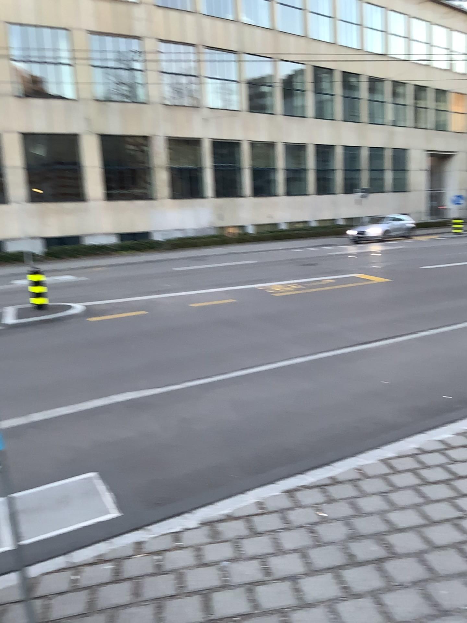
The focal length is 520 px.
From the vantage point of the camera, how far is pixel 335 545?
8.28ft

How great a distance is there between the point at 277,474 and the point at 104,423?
5.99ft

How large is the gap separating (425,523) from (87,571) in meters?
1.69

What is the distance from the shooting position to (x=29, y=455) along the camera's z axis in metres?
3.90

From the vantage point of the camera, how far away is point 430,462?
327 centimetres

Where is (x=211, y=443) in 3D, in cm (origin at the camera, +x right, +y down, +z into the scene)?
(-16, 104, 389)

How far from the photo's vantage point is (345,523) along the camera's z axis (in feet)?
8.87

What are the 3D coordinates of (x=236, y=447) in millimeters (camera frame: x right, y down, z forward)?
(25, 1045, 3770)

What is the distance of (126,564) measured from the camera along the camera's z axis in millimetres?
2521

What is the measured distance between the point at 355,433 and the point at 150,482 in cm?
154

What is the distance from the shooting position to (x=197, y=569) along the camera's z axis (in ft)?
7.98

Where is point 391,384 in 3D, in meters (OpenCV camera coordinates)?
(1.49, 0.75, 4.83)

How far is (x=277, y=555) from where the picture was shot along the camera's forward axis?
249 centimetres

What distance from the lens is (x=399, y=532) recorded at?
2.57 m

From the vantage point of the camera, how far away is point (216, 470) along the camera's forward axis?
136 inches
